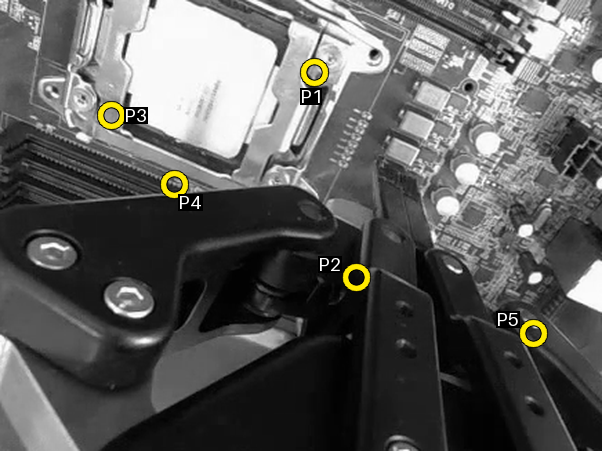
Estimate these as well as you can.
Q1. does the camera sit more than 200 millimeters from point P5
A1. no

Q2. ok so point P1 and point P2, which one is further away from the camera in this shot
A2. point P1

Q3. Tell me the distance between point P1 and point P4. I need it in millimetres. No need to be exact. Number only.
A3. 67

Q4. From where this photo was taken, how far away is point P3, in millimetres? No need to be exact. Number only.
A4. 185

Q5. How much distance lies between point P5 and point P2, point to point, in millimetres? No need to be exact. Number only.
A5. 40

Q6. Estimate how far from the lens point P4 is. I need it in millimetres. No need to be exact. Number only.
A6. 203

